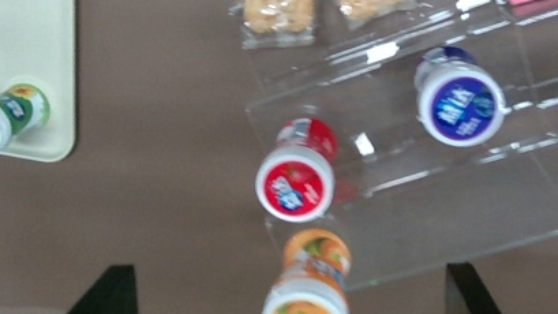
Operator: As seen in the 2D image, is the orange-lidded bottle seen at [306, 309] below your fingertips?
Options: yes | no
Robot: yes
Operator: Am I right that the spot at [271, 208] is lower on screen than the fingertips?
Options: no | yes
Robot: no
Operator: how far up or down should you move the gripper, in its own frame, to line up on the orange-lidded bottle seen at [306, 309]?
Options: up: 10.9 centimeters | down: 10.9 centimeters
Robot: down: 10.9 centimeters
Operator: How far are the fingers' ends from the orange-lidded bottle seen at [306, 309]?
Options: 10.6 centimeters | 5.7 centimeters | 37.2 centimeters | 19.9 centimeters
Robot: 19.9 centimeters
